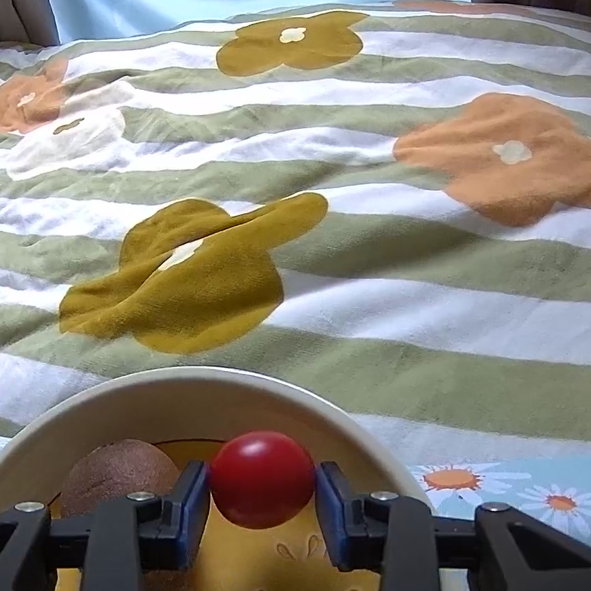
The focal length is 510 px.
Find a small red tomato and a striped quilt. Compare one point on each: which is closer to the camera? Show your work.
Small red tomato: at (261, 474), depth ≈ 13.4 cm
Striped quilt: at (489, 229), depth ≈ 47.0 cm
Depths: 13.4 < 47.0
Closer to the camera: small red tomato
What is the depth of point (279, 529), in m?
0.180
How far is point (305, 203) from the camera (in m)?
0.521
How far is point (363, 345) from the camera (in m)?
0.439
